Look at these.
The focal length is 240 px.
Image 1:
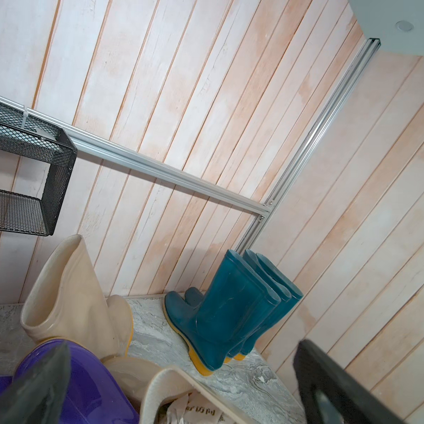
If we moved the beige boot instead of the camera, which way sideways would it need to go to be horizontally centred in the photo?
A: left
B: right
B
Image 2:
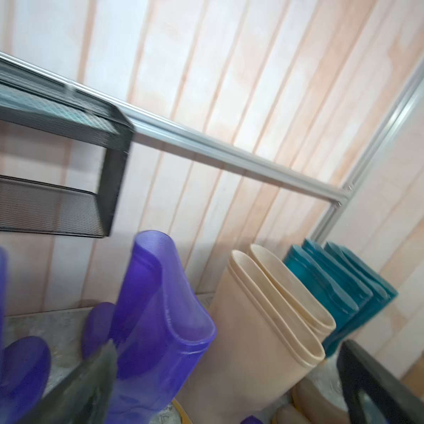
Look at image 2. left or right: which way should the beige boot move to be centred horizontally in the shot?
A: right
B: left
B
